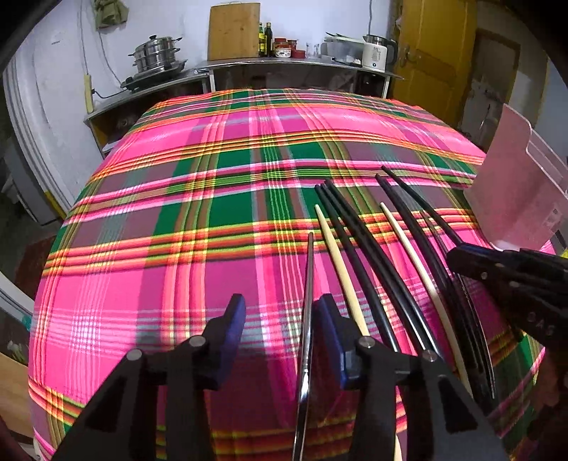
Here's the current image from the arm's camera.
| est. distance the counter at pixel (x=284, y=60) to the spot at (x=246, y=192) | 1169 millimeters |
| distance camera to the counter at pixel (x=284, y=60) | 867 millimeters |
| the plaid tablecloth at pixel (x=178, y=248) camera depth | 146 millimeters |
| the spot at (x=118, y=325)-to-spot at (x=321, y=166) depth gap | 96 millimeters |
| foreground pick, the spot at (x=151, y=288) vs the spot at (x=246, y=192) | the spot at (x=151, y=288) |
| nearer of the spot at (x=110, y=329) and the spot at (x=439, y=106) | the spot at (x=110, y=329) |
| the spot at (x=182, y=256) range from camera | 142 millimeters |
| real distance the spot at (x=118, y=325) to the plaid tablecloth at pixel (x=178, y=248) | 72 millimeters |
